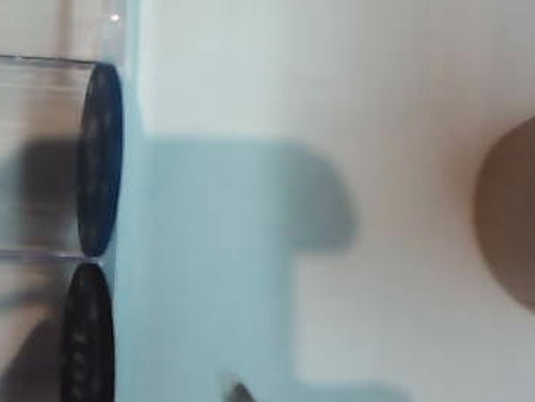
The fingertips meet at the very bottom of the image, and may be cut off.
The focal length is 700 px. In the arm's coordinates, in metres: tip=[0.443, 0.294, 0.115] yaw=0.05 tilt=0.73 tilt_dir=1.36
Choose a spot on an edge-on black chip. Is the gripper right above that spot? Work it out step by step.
Edge-on black chip: at (85, 361)
Going straight down, the gripper lands at: (81, 346)
Error right in the picture ≈ 0.001 m
Error up in the picture ≈ -0.003 m
Picture right, in the arm's axes = (cos(yaw), sin(yaw)) = (cos(0.05), sin(0.05)) = (0.999, 0.050)
Picture up, in the arm's axes = (-sin(yaw), cos(yaw)) = (-0.050, 0.999)
Move = error right · picture right + error up · picture up = 0.001 · (0.999, 0.050) + (-0.003) · (-0.050, 0.999) = (0.001, -0.003) m
Target = tip + move = (0.443, 0.294) + (0.001, -0.003) = (0.444, 0.291) m
Distance to move = √(0.001² + (-0.003)²) = 0.003 m
Lined up (within 0.02 m)? 0.003 < 0.02, so yes
